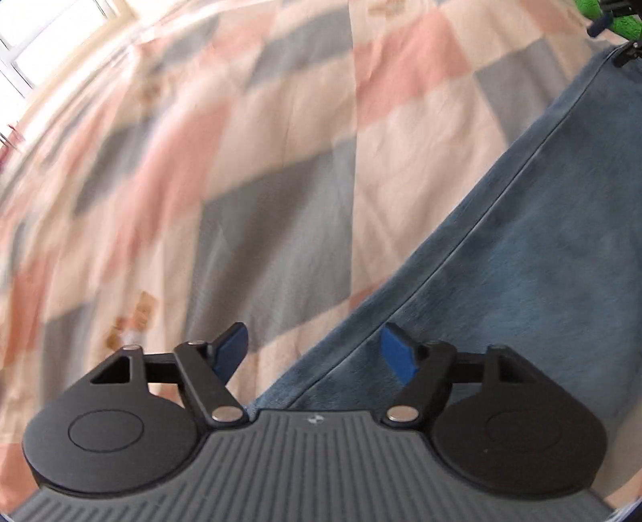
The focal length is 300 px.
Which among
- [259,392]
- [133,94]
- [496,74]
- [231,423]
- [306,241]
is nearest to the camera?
[231,423]

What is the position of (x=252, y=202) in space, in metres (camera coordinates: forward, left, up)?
(0.204, 0.045, 0.038)

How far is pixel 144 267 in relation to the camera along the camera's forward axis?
7.88 inches

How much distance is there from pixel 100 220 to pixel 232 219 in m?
0.151

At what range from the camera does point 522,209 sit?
0.146 m

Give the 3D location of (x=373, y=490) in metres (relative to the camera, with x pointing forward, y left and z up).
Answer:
(0.039, -0.010, -0.040)

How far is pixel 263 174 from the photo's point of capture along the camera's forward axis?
0.696ft

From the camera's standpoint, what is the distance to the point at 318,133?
0.218m

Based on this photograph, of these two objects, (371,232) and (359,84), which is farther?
(359,84)

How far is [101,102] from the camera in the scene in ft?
1.088

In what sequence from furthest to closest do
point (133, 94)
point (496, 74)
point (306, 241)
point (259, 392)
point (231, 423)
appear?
point (133, 94)
point (496, 74)
point (306, 241)
point (259, 392)
point (231, 423)

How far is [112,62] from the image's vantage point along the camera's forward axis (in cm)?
41.0

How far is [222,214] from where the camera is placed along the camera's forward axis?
20.4 cm

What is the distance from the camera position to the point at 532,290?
0.442 feet

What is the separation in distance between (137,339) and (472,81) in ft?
1.195

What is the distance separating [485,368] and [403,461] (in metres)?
0.047

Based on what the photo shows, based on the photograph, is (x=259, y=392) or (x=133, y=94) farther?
(x=133, y=94)

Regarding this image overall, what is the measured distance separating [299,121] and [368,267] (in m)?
0.138

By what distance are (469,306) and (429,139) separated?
127 mm

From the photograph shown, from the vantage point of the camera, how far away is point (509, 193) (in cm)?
14.8

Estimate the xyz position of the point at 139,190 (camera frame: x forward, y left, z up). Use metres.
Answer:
(0.231, 0.160, 0.060)

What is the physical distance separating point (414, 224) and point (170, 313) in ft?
0.554

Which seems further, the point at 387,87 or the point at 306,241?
the point at 387,87
